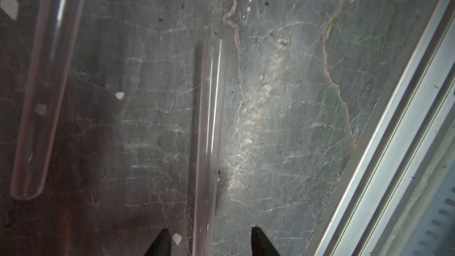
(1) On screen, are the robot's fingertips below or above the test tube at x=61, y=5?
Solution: below
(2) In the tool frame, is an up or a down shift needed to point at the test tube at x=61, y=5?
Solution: up
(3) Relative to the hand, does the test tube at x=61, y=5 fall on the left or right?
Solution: left
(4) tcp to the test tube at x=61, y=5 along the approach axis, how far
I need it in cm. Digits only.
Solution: 4.9
